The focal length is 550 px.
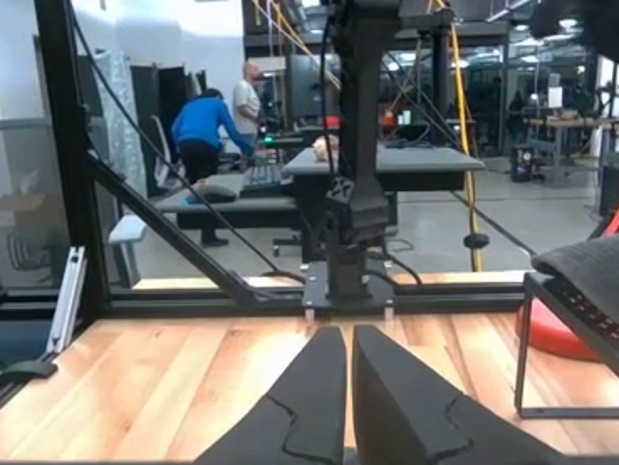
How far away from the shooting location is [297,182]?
51.09 inches

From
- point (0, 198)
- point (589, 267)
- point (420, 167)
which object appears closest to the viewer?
point (589, 267)

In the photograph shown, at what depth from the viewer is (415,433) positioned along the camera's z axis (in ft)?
0.22

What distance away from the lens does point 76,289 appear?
28.26 inches

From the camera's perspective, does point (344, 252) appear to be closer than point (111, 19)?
Yes

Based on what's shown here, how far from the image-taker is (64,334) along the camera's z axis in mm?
681

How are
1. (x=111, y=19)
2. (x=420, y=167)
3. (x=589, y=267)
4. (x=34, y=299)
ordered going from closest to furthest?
(x=589, y=267)
(x=34, y=299)
(x=420, y=167)
(x=111, y=19)

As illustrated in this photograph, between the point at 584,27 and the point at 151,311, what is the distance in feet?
2.02

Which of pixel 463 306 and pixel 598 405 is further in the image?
pixel 463 306

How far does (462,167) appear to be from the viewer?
4.248ft

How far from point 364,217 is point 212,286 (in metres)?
0.27

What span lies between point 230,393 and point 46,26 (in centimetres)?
50.4

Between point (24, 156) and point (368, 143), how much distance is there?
137.1cm

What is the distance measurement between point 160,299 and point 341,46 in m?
0.43

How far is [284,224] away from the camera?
1314mm

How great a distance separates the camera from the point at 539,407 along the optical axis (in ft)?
1.66

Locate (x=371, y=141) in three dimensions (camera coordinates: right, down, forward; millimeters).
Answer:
(79, -115, 701)

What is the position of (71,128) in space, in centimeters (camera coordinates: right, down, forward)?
(-31.1, -13.5, 70.6)

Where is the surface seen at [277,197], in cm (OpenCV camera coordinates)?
(-8.1, -8.7, 137.4)

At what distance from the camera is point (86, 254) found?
29.27 inches

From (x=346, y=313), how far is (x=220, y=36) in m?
4.58

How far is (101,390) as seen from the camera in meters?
0.57

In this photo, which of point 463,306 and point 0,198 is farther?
point 0,198
